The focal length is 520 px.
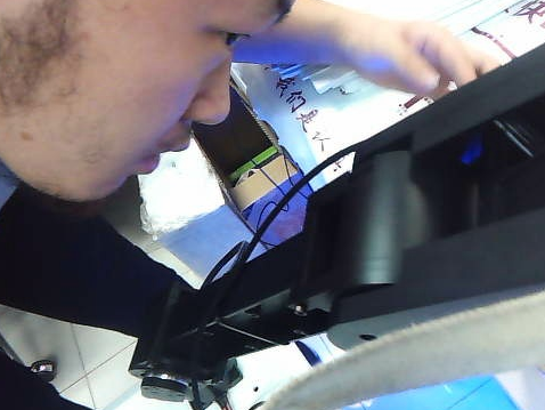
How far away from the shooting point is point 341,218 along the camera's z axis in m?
0.210

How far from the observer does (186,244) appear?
130.6 cm

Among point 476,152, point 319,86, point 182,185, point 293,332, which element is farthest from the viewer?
point 182,185

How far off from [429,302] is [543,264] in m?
0.036

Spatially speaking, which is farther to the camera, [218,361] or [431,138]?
[218,361]

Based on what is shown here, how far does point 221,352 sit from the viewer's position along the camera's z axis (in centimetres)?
32.2

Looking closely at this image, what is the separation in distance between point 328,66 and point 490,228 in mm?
470

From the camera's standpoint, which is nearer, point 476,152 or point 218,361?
point 476,152

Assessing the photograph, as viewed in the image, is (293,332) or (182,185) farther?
(182,185)

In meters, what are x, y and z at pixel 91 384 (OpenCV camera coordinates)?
(-0.501, 0.498, 1.465)

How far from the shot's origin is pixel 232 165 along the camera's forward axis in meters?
1.368

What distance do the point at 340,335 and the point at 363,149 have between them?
7.9cm

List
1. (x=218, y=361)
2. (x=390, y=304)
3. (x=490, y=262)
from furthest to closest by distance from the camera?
(x=218, y=361)
(x=390, y=304)
(x=490, y=262)

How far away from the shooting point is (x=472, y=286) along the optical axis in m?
0.143

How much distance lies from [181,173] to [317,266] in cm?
112.3

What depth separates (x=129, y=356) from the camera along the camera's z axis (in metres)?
1.463

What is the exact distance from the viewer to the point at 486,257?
0.144m

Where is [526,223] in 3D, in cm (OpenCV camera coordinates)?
(6.9, 0.5, 13.8)

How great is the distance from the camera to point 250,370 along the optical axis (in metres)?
0.527

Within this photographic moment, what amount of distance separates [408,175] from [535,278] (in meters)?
0.073

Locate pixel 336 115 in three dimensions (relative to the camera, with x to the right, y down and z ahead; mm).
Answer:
(74, -102, 594)

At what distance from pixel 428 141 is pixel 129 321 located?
69.4 centimetres

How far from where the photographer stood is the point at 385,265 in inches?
7.02
